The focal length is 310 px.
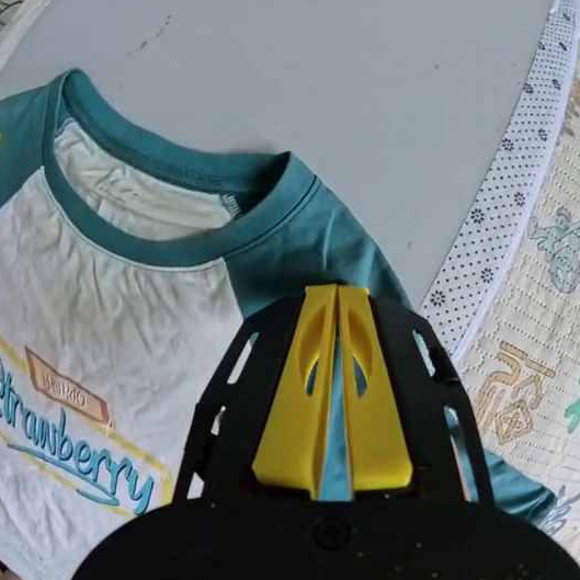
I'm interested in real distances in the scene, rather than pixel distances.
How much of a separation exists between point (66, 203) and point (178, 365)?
16.5cm

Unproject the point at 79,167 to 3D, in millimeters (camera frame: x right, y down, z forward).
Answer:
(-179, -101, 216)

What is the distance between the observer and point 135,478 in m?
0.24

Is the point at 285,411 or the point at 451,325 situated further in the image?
the point at 451,325

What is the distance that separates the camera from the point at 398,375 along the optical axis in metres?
0.08

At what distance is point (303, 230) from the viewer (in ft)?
0.68

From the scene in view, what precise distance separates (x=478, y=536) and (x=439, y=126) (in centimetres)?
26.0

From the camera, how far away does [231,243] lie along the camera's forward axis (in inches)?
8.45

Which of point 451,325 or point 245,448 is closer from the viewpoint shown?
point 245,448

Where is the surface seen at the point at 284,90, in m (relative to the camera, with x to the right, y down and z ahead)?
(-0.009, -0.153, 0.210)

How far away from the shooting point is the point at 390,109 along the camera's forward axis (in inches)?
8.22

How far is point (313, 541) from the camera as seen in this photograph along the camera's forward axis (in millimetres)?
42

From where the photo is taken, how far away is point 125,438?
0.776 ft

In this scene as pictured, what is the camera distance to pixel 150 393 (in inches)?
9.16

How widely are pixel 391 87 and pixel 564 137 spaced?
0.19 m

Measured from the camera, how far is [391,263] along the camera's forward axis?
221mm

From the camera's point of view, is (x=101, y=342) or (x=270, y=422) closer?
(x=270, y=422)

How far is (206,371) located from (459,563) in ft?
0.69

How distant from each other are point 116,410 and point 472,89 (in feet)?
1.35

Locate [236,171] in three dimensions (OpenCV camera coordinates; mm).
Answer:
(-40, -84, 212)

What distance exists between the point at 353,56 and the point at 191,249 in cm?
19.9
